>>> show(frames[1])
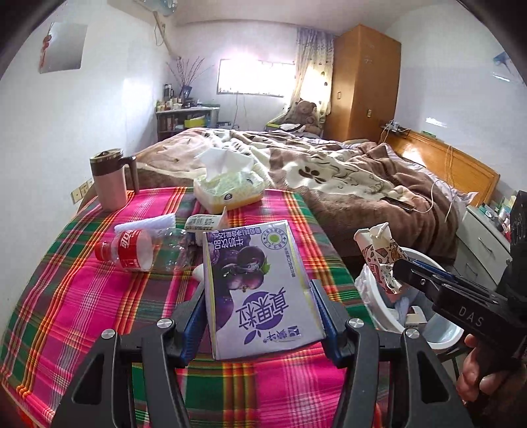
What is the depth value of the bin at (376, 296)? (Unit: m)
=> 0.252 metres.
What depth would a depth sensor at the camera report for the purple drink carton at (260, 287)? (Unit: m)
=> 0.090 metres.
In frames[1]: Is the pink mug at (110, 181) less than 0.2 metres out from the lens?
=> No.
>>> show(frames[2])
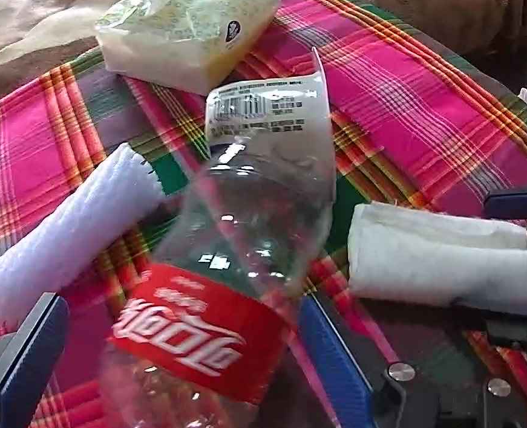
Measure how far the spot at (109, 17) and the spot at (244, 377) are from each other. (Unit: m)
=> 0.254 metres.
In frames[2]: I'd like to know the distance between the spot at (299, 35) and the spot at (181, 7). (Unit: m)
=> 0.106 metres.
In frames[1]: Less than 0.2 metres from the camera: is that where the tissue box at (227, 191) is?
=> No.
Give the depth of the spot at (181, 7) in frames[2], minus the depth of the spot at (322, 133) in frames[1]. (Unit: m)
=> -2.209 metres.
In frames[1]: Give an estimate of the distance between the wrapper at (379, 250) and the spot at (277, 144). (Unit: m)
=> 1.150 metres.
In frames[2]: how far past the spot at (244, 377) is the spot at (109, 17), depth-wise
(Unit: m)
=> 0.125 metres.
